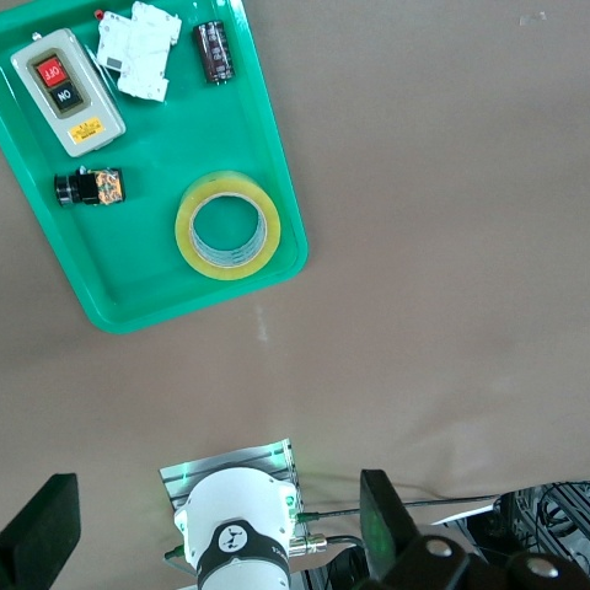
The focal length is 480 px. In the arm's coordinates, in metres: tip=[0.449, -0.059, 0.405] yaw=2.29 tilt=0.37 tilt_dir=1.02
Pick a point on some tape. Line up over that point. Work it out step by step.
Tape: at (225, 264)
Spot straight below the gripper: (199, 213)
Error right in the image ≈ 0.024 m
Error up in the image ≈ -0.061 m
Image right, in the arm's axes = (cos(yaw), sin(yaw)) = (cos(2.29), sin(2.29)) = (-0.659, 0.752)
Image up, in the arm's axes = (-sin(yaw), cos(yaw)) = (-0.752, -0.659)
Move = error right × image right + error up × image up = 0.024 × (-0.659, 0.752) + (-0.061) × (-0.752, -0.659) = (0.030, 0.058) m
New position = tip + move = (0.449, -0.059) + (0.030, 0.058) = (0.479, -0.001) m
Distance to move = √(0.030² + 0.058²) = 0.065 m
Lined up before moving (within 0.02 m)? 0.065 ≥ 0.02, so no
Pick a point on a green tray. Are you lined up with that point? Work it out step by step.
Green tray: at (132, 279)
Spot straight below the gripper: (199, 213)
Error right in the image ≈ -0.084 m
Error up in the image ≈ -0.085 m
Image right, in the arm's axes = (cos(yaw), sin(yaw)) = (cos(2.29), sin(2.29)) = (-0.659, 0.752)
Image up, in the arm's axes = (-sin(yaw), cos(yaw)) = (-0.752, -0.659)
Move = error right × image right + error up × image up = -0.084 × (-0.659, 0.752) + (-0.085) × (-0.752, -0.659) = (0.119, -0.007) m
New position = tip + move = (0.449, -0.059) + (0.119, -0.007) = (0.568, -0.066) m
Distance to move = √(0.119² + (-0.007)²) = 0.119 m
Lined up (within 0.02 m)? 0.119 ≥ 0.02, so no
